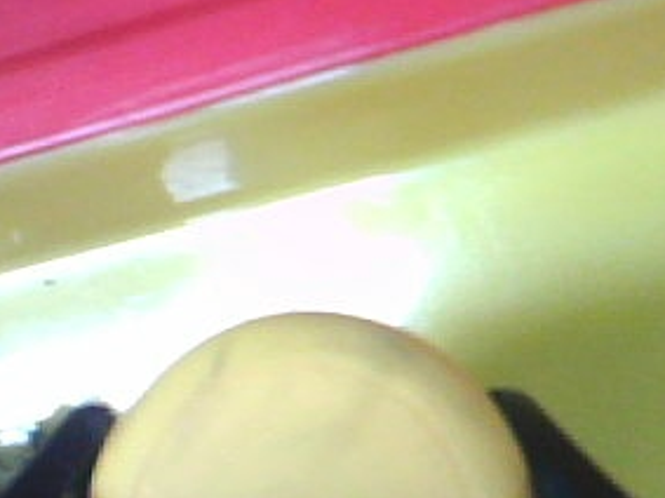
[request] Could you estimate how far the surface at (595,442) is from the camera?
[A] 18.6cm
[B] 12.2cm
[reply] [A]
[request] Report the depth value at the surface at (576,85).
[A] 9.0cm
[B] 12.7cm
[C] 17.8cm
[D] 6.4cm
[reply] [C]
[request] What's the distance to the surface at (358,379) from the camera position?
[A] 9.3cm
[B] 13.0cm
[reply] [A]
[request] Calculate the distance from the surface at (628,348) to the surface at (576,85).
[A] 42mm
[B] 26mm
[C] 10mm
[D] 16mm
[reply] [A]
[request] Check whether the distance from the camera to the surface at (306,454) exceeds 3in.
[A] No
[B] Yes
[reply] [B]
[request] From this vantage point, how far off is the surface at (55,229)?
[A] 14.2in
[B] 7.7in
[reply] [B]
